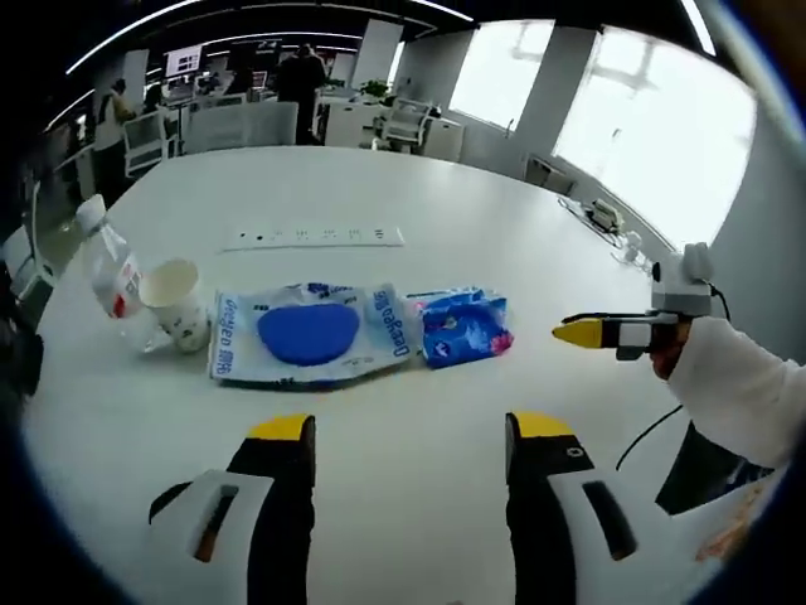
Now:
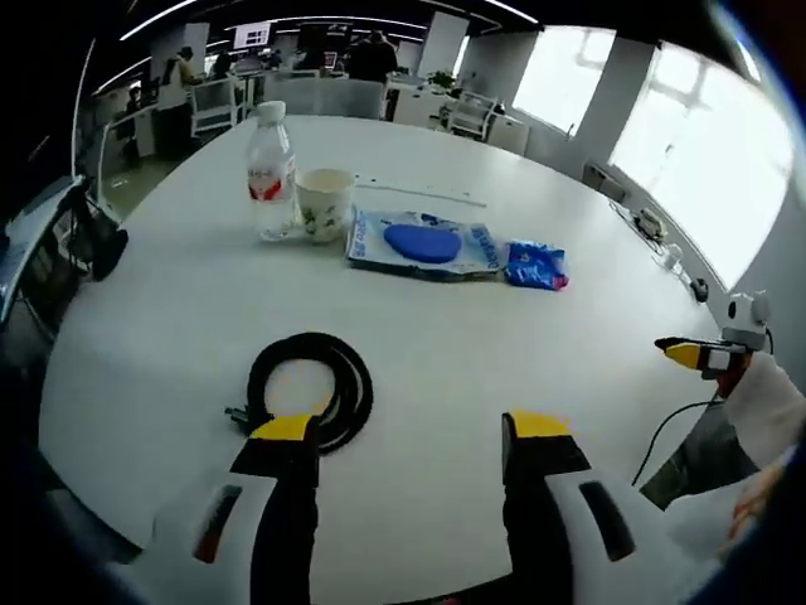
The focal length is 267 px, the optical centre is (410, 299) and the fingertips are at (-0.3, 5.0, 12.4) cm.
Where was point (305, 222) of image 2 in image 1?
[166, 332]
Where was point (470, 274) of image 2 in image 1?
[367, 374]
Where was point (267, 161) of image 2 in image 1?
[106, 273]
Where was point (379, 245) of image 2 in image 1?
[252, 347]
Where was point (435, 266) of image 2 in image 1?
[319, 371]
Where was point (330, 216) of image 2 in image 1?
[183, 327]
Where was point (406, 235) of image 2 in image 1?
[284, 326]
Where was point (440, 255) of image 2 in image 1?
[327, 351]
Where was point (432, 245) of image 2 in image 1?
[318, 335]
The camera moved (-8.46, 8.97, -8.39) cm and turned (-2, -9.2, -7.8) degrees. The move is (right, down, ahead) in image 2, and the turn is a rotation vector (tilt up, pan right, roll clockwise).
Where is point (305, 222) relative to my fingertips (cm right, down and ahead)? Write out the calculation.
Match in image 1: (166, 332)
Lens distortion: too large to triangulate
Depth by eye ≈ 30.2 cm
Right of the camera ≈ -13.0 cm
Down from the camera ≈ -9.5 cm
From the fingertips = (right, down, depth) − fingertips = (-13.0, -9.5, 30.2) − (-0.3, 5.0, 12.4) = (-12.7, -14.5, 17.8) cm
Between the fingers? no
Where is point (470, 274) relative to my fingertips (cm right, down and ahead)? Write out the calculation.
Match in image 1: (367, 374)
Lens distortion: small
Corrected for the turn = (367, 374) rotated by (2, 9.2, 7.8) degrees = (401, 360)
Parallax in y = 360 − 274 = 86 px
Pixels from centre = 360 − 299 = 61 px
Depth = (focal length × move down − pixels from centre × move ahead) ÷ parallax = (267 × 8.97 − 61 × (-8.39)) ÷ 86 = (2394.99 − (-511.79)) ÷ 86 = 2906.78 ÷ 86 = 33.8 cm
Right of the camera ≈ 7.7 cm
Down from the camera ≈ -3.3 cm
From the fingertips = (right, down, depth) − fingertips = (7.7, -3.3, 33.8) − (-0.3, 5.0, 12.4) = (8.0, -8.3, 21.4) cm
Between the fingers? no
